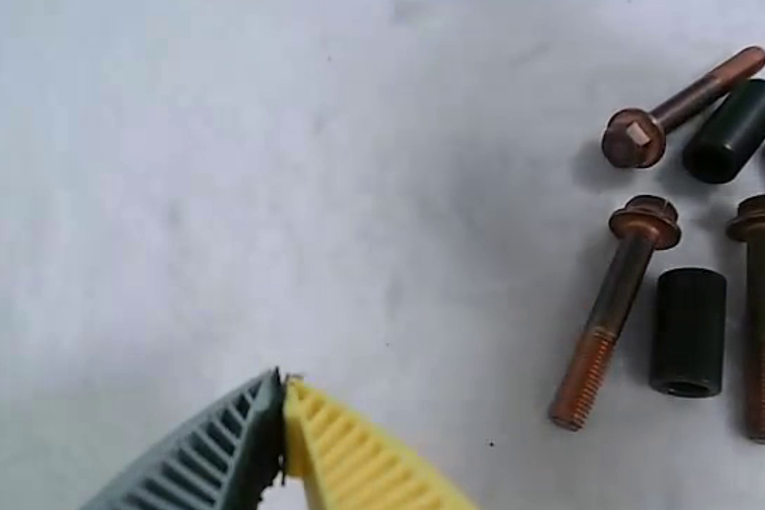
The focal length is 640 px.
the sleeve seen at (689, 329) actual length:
3.7 cm.
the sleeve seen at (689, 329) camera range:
17.9 cm.
